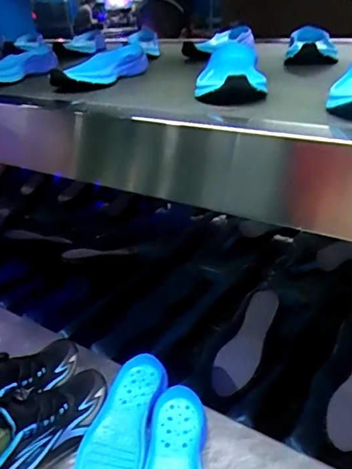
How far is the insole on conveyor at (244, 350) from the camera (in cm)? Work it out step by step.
Edge pixels: (272, 291), (219, 396)
Actual size ≈ 21.0 cm
Apparent size = √((272 - 219)² + (396 - 291)²) = 118 px
Focal length ≈ 440 px
Depth = focal length · actual size / apparent size = 440 · 21.0 / 118 = 78.3 cm
